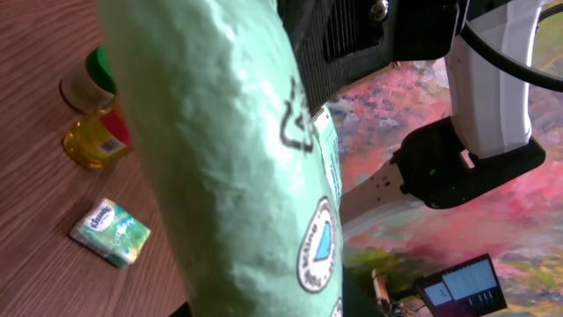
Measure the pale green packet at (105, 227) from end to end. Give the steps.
Actual size ~ 7.4 cm
Edges: (86, 215), (140, 250)
Size in pixels = sqrt((140 - 86)**2 + (250 - 215)**2) = 64 px
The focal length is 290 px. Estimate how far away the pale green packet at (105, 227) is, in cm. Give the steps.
Distance = focal length * actual size / size in pixels = 290 * 7.4 / 64 = 33.5 cm
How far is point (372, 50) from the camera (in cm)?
10.0
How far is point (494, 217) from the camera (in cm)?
116.3
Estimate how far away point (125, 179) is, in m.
0.410
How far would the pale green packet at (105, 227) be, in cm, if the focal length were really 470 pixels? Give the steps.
Distance = focal length * actual size / size in pixels = 470 * 7.4 / 64 = 54.3 cm
